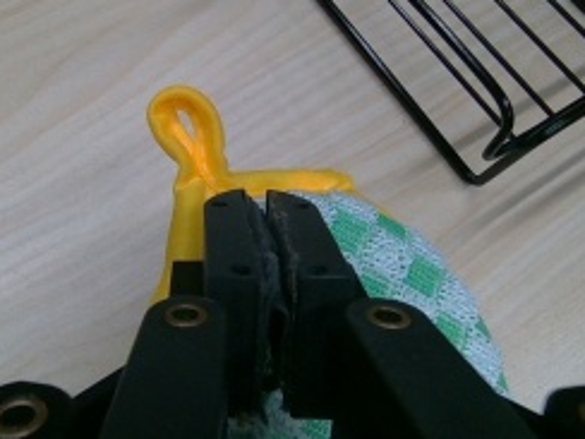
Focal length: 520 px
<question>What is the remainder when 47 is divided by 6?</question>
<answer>The remainder is 5, because 6 times 7 is 42.</answer>
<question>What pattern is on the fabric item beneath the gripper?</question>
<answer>Green and white checks</answer>
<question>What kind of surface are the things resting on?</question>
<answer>A light wood-grain surface</answer>
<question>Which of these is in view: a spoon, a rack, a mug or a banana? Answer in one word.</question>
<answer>Rack</answer>
<question>Which is at a greater distance from the camera, the spot at pixel [435, 437] or the round green-and-white checked pot holder seen at [403, 269]?</question>
<answer>the round green-and-white checked pot holder seen at [403, 269]</answer>
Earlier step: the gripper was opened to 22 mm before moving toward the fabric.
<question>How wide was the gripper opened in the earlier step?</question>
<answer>22 mm</answer>
